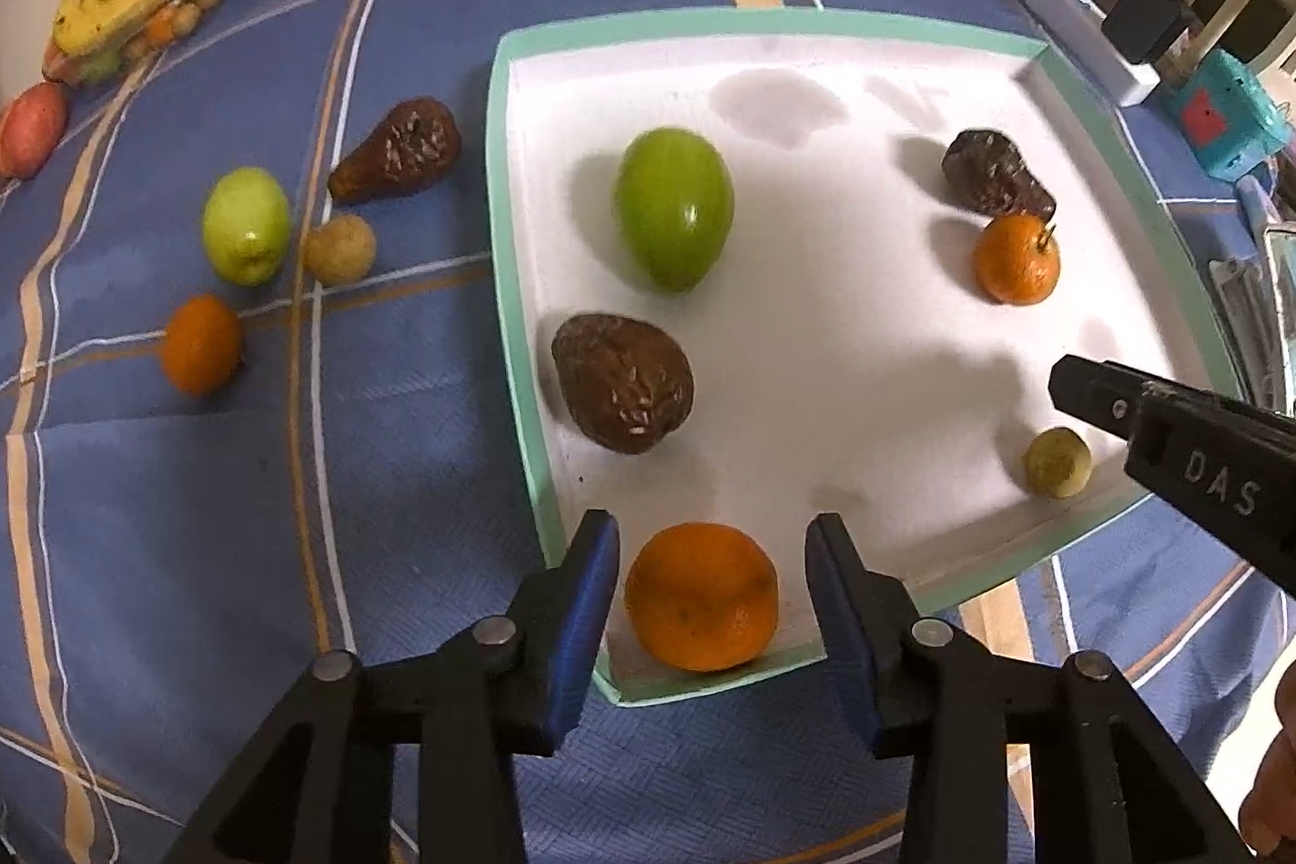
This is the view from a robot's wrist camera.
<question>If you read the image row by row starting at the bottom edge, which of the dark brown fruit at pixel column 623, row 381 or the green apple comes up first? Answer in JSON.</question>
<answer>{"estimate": "the dark brown fruit"}</answer>
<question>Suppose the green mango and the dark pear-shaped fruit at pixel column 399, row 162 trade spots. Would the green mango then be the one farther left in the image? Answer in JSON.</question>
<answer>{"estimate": "yes"}</answer>
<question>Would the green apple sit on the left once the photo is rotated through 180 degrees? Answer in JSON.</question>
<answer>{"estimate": "no"}</answer>
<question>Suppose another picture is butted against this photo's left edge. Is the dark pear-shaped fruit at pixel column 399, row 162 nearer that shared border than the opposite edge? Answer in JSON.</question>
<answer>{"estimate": "yes"}</answer>
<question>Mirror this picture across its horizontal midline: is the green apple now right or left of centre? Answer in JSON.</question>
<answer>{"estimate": "left"}</answer>
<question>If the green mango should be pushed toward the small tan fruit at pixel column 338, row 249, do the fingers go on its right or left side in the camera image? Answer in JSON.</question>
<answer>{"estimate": "right"}</answer>
